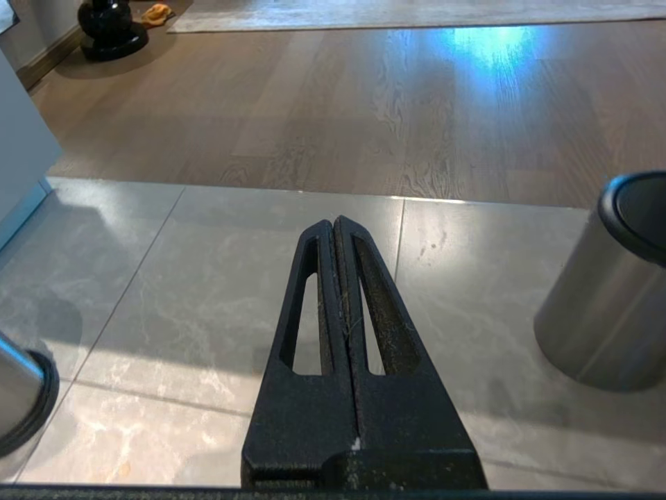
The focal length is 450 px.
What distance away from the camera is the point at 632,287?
63.8 cm

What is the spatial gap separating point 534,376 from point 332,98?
1004 mm

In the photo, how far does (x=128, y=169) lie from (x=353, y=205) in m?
0.673

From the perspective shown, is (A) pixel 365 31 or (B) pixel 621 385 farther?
(A) pixel 365 31

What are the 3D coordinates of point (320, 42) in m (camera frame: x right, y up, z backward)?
(-0.049, 0.793, -1.697)

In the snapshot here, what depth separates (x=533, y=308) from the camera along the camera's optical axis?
876 millimetres

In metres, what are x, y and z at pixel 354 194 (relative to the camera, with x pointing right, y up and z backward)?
(0.050, 0.139, -1.118)

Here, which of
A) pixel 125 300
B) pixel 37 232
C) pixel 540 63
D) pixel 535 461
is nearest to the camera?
pixel 535 461

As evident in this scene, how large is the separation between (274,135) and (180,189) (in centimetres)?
32.7

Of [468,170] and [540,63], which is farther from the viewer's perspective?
[540,63]

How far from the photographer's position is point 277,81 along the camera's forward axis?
4.981 feet

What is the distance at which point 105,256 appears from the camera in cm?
102.6

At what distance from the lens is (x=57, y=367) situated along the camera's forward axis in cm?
83.9

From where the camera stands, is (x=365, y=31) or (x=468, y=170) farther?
(x=365, y=31)

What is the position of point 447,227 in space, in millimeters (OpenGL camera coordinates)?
(253, 50, -1021)

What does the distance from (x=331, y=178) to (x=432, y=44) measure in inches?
31.40

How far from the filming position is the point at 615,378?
0.747 meters

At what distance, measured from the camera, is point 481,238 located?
994 mm

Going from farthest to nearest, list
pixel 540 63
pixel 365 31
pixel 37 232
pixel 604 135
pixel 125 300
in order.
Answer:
pixel 365 31 → pixel 540 63 → pixel 604 135 → pixel 37 232 → pixel 125 300

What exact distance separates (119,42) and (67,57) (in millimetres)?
248

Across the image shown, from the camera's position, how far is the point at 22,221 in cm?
109.9

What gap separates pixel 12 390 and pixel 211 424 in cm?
34.8

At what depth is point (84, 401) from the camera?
0.795 meters
